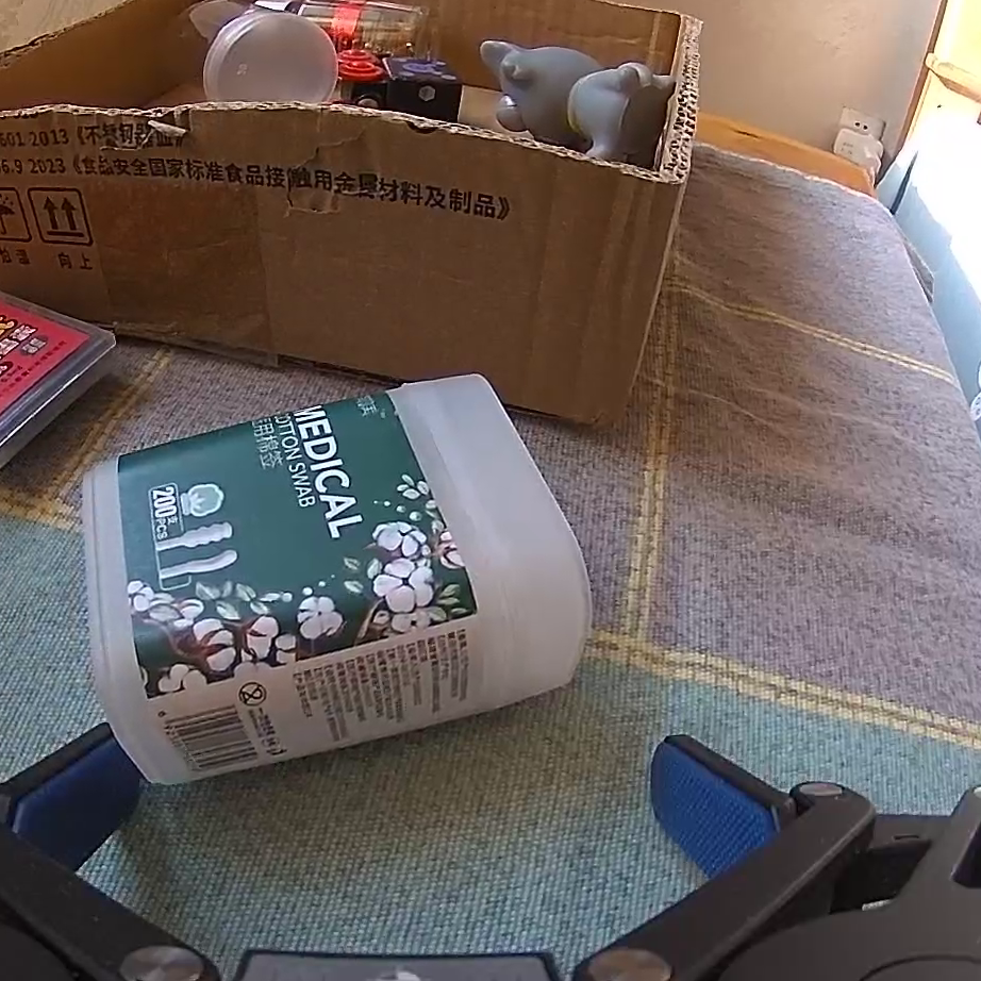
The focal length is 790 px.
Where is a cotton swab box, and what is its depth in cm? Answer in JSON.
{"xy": [316, 570], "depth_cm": 12.9}
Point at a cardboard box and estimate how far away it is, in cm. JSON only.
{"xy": [296, 250], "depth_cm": 18.8}
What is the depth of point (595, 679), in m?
0.165
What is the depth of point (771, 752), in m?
0.154
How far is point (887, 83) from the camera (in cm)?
102.0
